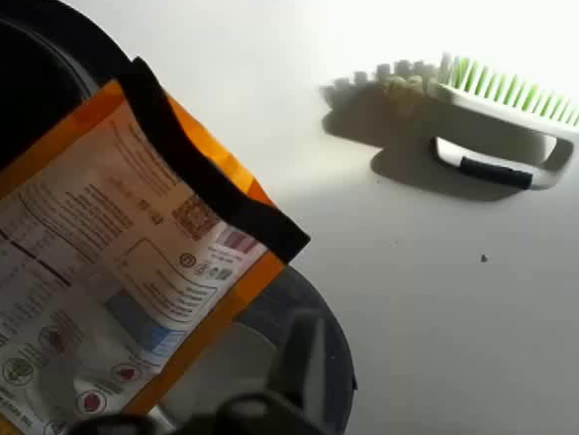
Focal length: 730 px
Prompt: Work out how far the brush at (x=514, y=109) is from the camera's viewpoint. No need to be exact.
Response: 0.42 m.

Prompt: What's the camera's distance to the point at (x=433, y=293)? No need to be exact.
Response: 0.45 m.

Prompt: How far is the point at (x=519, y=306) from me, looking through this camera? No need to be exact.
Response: 0.46 m.

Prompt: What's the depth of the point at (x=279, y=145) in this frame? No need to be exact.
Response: 0.44 m.

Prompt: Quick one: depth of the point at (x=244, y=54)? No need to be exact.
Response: 0.43 m.

